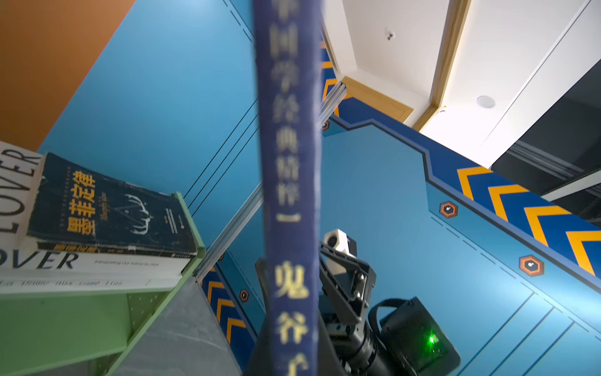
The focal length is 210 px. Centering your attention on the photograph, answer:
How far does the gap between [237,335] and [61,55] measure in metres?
0.860

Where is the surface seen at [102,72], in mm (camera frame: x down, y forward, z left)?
(-193, 387, 350)

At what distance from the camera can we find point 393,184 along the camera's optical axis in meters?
0.678

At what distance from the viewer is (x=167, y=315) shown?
65.5 cm

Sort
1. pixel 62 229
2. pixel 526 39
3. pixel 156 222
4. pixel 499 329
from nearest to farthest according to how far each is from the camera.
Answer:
pixel 62 229, pixel 156 222, pixel 499 329, pixel 526 39

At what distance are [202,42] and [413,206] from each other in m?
0.690

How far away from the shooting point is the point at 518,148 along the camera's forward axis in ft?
7.317

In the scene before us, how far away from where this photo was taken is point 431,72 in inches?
75.22

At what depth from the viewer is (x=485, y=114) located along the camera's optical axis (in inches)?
73.22

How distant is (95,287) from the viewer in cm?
29.9

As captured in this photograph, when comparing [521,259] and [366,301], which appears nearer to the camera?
[366,301]

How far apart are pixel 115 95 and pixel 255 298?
708 millimetres

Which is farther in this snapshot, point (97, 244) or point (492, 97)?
point (492, 97)

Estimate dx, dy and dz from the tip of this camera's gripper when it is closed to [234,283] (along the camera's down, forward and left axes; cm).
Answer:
(31.9, 75.1, 23.5)

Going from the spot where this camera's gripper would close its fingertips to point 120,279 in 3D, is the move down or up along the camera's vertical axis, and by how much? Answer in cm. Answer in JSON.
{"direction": "down", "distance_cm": 8.3}

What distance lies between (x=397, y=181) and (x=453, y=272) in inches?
10.67

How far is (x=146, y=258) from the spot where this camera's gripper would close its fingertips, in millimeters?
336

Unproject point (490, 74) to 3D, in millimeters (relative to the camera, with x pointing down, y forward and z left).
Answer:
(-760, 1555, -1463)

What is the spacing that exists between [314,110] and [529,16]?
191.1 cm

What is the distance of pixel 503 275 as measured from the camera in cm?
51.5

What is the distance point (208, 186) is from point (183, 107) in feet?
0.866

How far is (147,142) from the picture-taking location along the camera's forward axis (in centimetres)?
50.6

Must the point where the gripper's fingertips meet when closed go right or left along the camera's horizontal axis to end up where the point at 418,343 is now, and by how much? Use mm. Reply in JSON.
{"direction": "right", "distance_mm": 141}

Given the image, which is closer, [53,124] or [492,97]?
[53,124]

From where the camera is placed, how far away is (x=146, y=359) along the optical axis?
53.0 centimetres

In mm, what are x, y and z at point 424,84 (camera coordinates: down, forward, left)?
(-929, 2094, -1317)

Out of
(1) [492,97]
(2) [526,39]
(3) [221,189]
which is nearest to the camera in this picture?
(3) [221,189]
